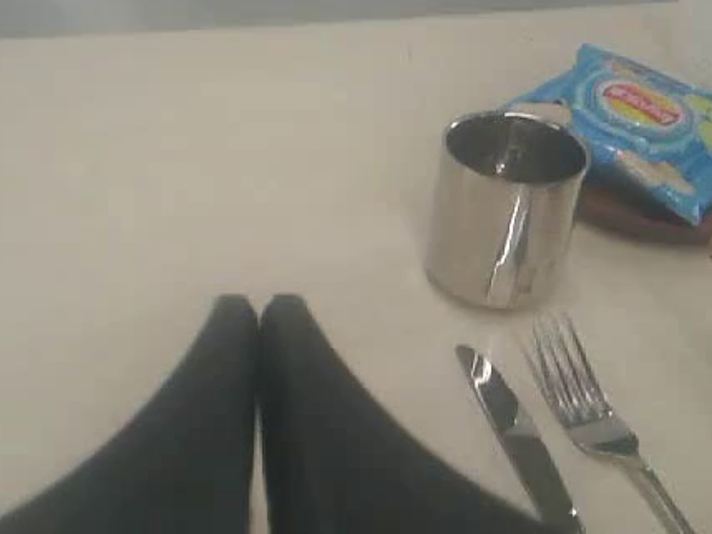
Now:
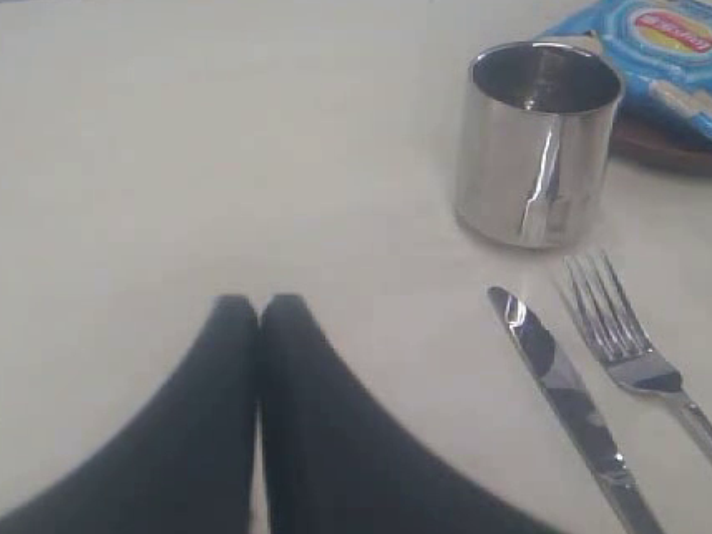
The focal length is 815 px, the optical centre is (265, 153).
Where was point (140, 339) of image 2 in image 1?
[114, 385]
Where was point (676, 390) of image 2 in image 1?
[632, 453]
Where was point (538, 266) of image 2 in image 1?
[504, 325]
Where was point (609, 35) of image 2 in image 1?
[578, 105]
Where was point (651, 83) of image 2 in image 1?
[616, 153]
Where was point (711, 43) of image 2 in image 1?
[674, 117]
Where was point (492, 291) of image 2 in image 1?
[459, 348]
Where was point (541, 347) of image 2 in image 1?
[504, 403]
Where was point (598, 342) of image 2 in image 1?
[559, 404]
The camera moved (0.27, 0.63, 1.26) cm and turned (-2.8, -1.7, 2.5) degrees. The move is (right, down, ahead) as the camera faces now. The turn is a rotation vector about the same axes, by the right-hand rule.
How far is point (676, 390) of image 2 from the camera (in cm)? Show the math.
In image 1: (632, 453)
Lens distortion: small
Corrected for the turn = (632, 453) rotated by (2.8, 1.7, -2.5) degrees = (667, 396)
Parallax in x = 667 − 676 = -9 px, too small to triangulate
Depth by eye ≈ 31.9 cm
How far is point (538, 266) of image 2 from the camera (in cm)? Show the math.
In image 1: (504, 325)
Lens distortion: small
Corrected for the turn = (504, 325) rotated by (2.8, 1.7, -2.5) degrees = (535, 274)
Parallax in y = 274 − 266 = 8 px, too small to triangulate
Depth by eye ≈ 37.9 cm
